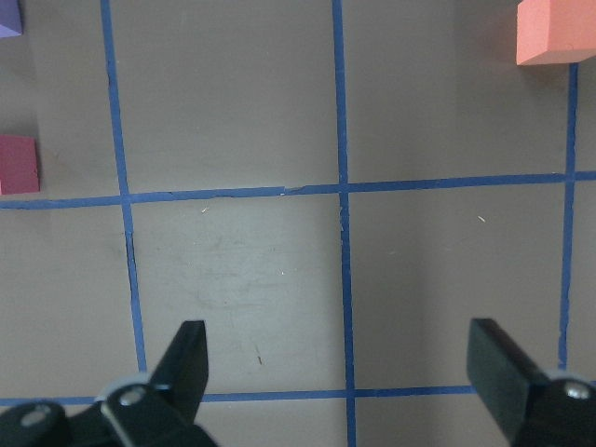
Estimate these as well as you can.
fingertip line-up move for the orange block at (555, 28) ... right 205 millimeters; up 160 millimeters
up/down move to align with the pink-red block at (20, 179) (tool frame) ... up 22 millimeters
the pink-red block at (20, 179) z distance from camera ... 452 millimeters
lateral correction for the pink-red block at (20, 179) ... left
